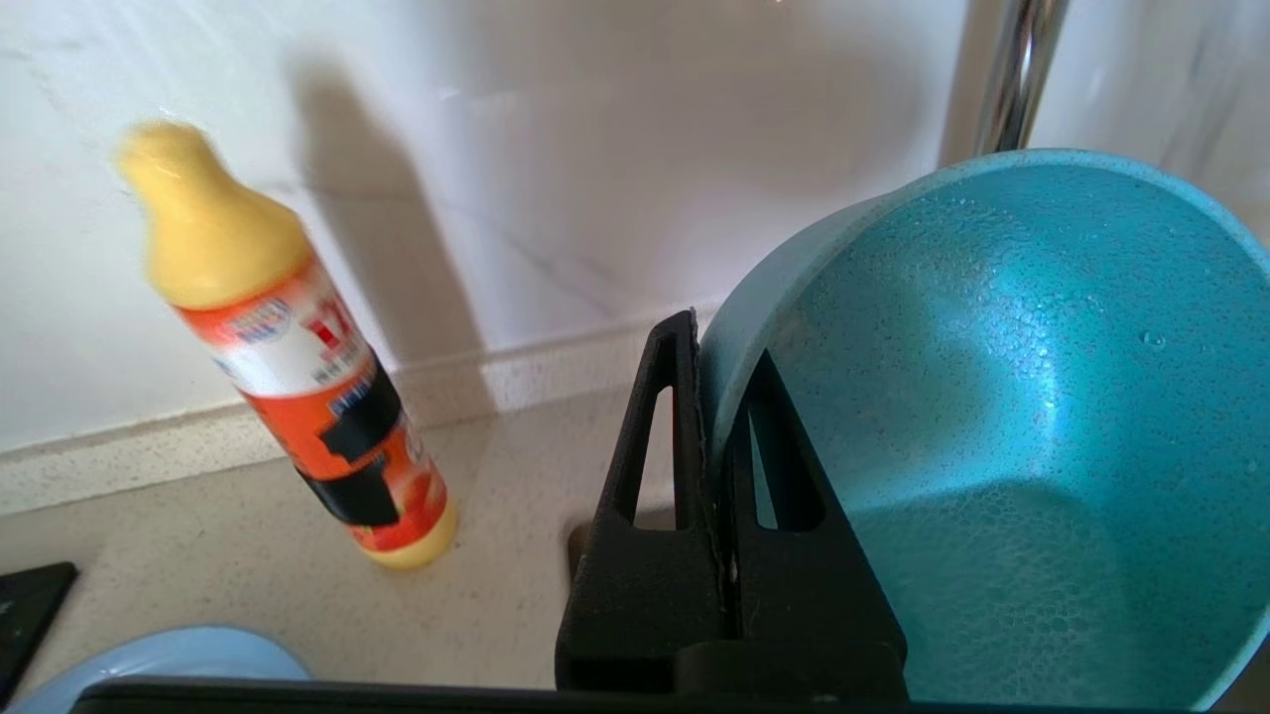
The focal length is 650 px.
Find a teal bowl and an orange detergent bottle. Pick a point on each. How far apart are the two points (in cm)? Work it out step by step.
Teal bowl: at (1003, 425), depth ≈ 17.5 cm
Orange detergent bottle: at (298, 366), depth ≈ 25.8 cm
Gap across the image ≈ 23.6 cm
Depth gap = 25.8 − 17.5 = 8.3 cm
Total distance = √(gap across the image² + depth gap²) = √(23.6² + 8.3²) = 25.0 cm
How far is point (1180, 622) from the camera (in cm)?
14.6
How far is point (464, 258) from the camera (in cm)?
38.6
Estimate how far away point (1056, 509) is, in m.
0.171
